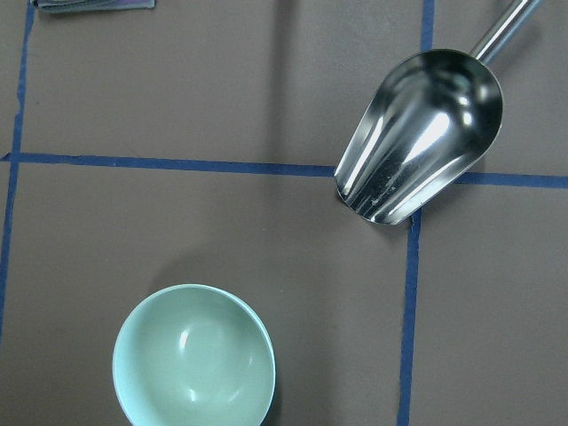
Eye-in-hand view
what is distance of the spot at pixel (x=35, y=391) to the camera
I need it in millimeters. No need to be exact. Return JSON.
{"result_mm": 409}
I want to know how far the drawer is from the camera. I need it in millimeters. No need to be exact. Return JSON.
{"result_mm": null}
Is there a metal scoop in this image? Return JSON.
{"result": true}
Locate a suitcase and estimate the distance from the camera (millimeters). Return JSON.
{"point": null, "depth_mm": null}
